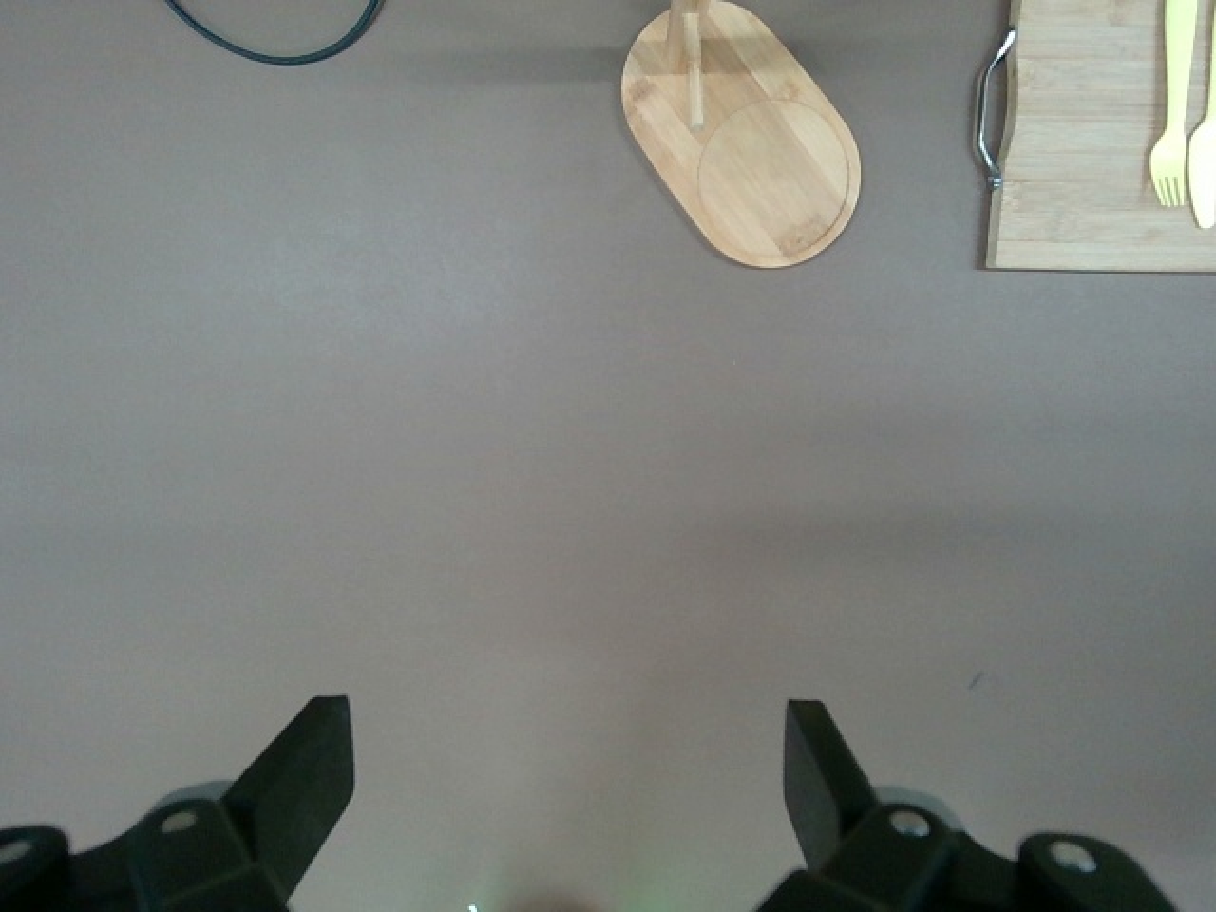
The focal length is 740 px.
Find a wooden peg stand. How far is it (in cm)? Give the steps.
Position in the image: (743, 130)
Edge pixels: (665, 187), (810, 78)
Size in pixels = √((810 - 665)² + (187 - 78)²) = 181 px
Physical size ≈ 13.8 cm
Depth = focal length × physical size / size in pixels = 740 × 13.8 / 181 = 56.4 cm
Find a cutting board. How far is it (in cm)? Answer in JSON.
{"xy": [1097, 137], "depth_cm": 56.1}
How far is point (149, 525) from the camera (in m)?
0.646
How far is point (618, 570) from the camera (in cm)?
64.5
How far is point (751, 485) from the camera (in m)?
0.630
